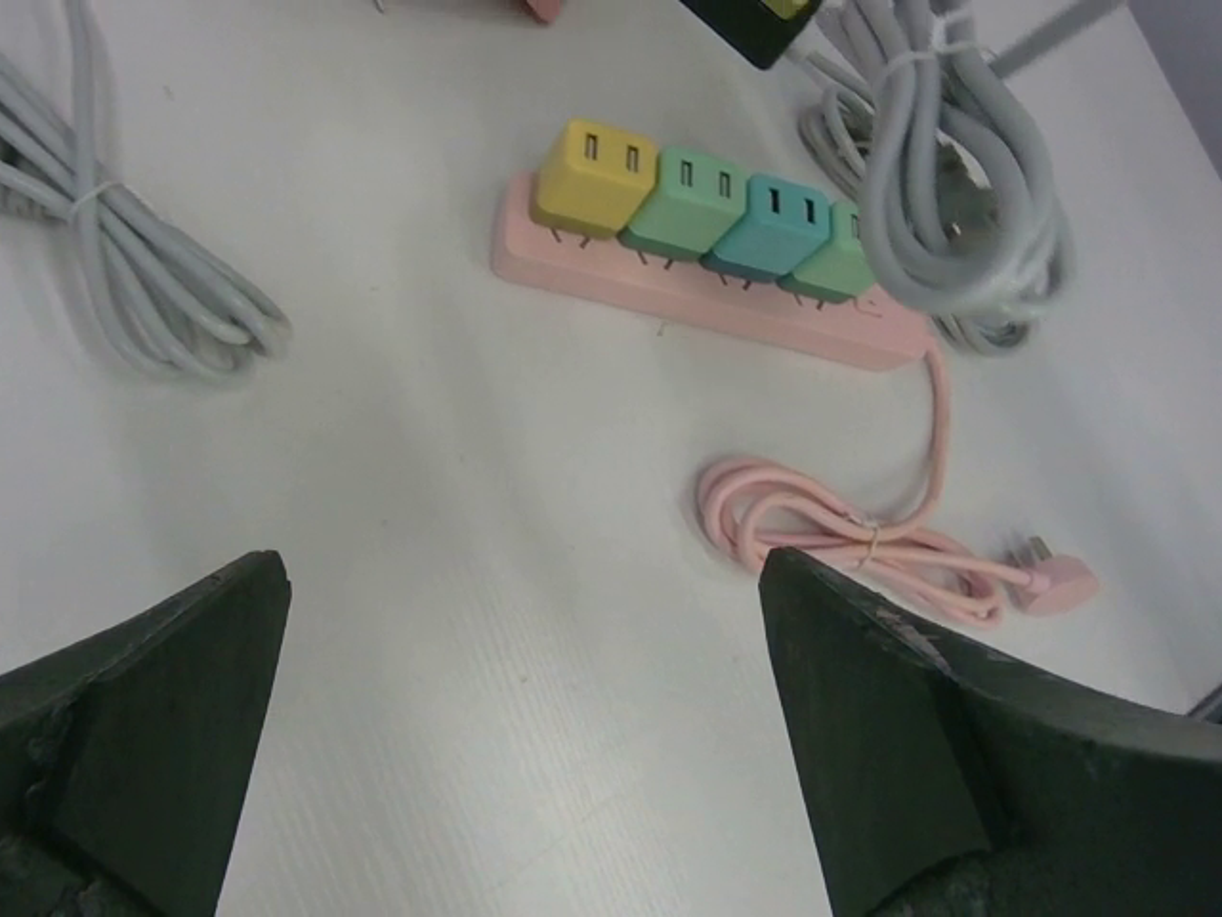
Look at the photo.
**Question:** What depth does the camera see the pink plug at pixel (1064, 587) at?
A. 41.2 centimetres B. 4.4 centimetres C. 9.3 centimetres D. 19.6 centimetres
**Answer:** A

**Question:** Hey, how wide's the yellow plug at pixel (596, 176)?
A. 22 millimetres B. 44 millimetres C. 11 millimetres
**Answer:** B

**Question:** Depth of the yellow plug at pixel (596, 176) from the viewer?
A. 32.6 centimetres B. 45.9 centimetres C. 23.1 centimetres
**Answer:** A

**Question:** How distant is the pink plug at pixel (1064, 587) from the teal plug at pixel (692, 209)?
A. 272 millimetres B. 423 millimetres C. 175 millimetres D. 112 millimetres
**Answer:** A

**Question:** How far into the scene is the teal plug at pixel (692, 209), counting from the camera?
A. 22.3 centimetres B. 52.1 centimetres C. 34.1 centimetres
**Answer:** C

